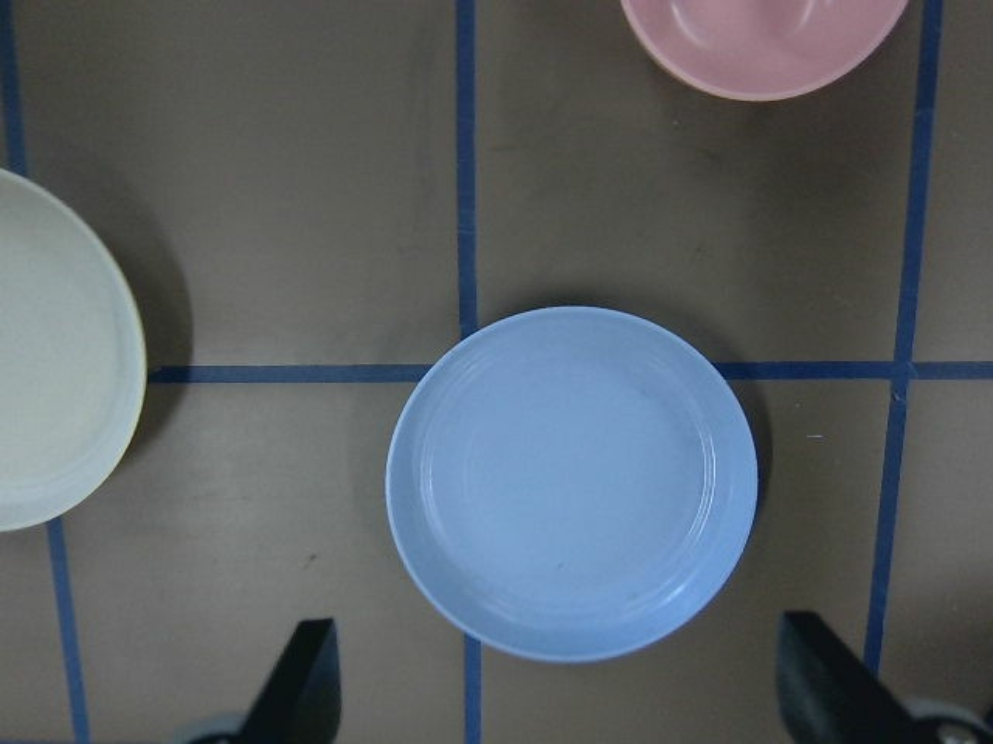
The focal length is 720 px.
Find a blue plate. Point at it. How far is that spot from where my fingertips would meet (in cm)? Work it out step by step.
Where the fingertips would meet: pixel (552, 631), depth ≈ 16.0 cm
Blue plate: pixel (570, 465), depth ≈ 40.8 cm
Ahead = object depth − fingertip depth = 40.8 − 16.0 = 24.8 cm
Right of the fingertips ≈ 2.8 cm
Down from the fingertips ≈ -0.5 cm
Distance = √(ahead² + right² + down²) = √(24.8² + 2.8² + (-0.5)²) = 25.0 cm
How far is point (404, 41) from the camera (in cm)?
37.3
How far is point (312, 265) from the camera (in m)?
0.394
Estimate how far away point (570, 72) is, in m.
0.373
